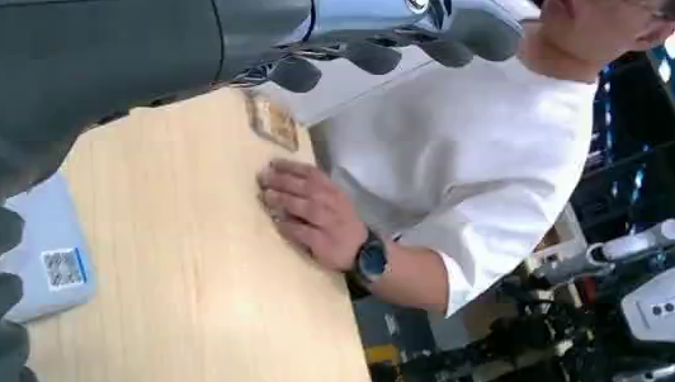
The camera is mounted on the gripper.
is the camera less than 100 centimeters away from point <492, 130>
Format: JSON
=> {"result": true}
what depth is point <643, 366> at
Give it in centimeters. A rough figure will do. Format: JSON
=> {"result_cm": 214}
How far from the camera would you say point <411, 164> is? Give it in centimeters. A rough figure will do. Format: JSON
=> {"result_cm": 90}
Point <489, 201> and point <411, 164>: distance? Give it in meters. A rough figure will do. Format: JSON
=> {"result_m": 0.15}
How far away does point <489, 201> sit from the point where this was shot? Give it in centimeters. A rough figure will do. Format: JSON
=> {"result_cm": 82}
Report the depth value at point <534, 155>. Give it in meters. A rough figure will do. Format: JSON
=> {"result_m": 0.85}
